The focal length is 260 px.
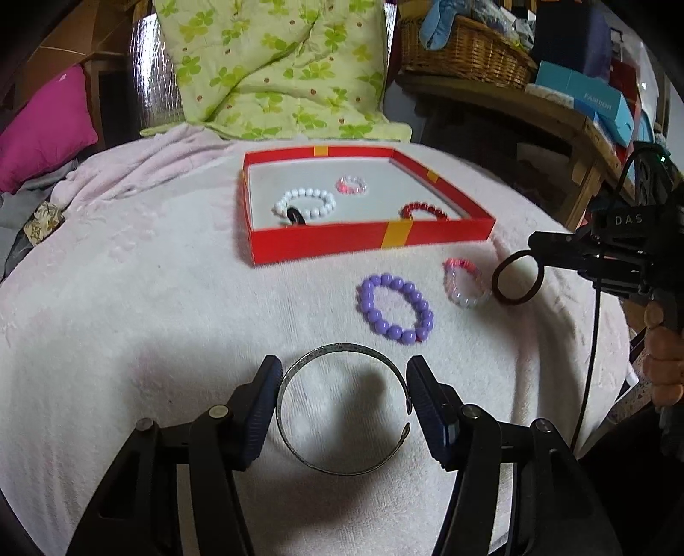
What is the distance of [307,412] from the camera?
0.130m

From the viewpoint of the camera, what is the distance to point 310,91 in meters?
0.638

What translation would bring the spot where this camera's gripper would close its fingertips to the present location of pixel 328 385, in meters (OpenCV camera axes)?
(-0.007, 0.017, 0.012)

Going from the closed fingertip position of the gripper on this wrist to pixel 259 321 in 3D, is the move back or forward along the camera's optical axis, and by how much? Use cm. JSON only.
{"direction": "forward", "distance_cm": 3.9}

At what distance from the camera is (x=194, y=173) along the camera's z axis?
1.353ft

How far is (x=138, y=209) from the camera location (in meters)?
0.276

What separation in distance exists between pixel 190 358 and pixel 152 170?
0.471 meters

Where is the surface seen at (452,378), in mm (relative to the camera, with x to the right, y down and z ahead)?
(70, 54, 149)

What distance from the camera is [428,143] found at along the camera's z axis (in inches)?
40.09

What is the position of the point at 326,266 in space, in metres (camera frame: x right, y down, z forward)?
(-0.012, -0.022, 0.211)

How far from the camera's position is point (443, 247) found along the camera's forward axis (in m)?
0.246

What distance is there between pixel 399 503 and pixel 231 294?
176 millimetres

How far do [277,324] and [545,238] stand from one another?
0.212 m

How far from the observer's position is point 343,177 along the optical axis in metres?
0.328

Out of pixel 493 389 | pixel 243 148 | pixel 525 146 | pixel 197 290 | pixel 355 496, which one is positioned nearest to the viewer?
pixel 355 496

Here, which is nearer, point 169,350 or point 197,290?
point 169,350

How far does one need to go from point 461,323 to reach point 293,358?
0.122 metres

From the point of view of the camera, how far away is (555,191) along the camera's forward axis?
0.563 m

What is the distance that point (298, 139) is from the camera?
0.564m

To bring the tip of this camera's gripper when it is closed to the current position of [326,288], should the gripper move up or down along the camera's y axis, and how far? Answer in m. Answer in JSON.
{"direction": "up", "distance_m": 0.038}

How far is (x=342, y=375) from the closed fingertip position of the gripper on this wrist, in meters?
0.021

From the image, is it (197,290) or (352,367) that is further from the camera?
(197,290)

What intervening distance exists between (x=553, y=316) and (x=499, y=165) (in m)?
0.823

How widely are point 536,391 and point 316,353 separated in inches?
6.27

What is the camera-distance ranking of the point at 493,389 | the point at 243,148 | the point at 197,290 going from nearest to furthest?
the point at 493,389 → the point at 197,290 → the point at 243,148

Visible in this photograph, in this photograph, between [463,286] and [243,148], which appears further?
[243,148]

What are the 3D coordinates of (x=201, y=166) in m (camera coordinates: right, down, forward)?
(-0.285, -0.259, 0.435)
